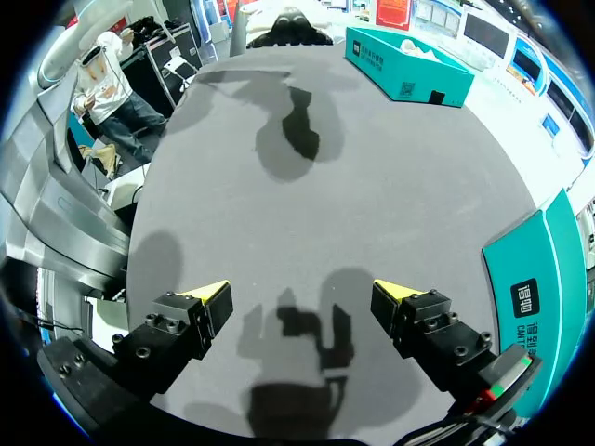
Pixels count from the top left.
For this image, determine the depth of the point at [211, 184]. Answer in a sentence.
The z-distance from the camera to the point at [211, 184] is 312 millimetres.
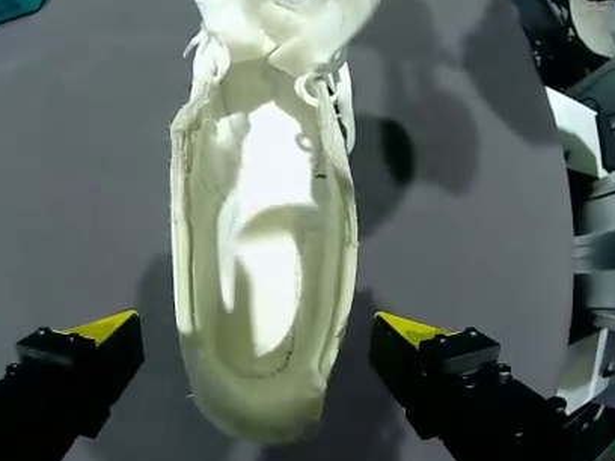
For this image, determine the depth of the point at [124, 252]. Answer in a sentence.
The z-distance from the camera to the point at [124, 252] is 195 millimetres.
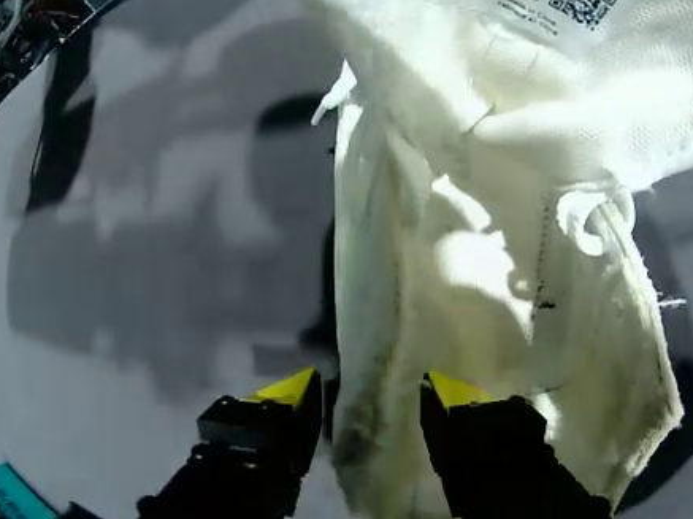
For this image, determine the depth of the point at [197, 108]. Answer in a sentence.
The z-distance from the camera to the point at [197, 108] is 191 millimetres.
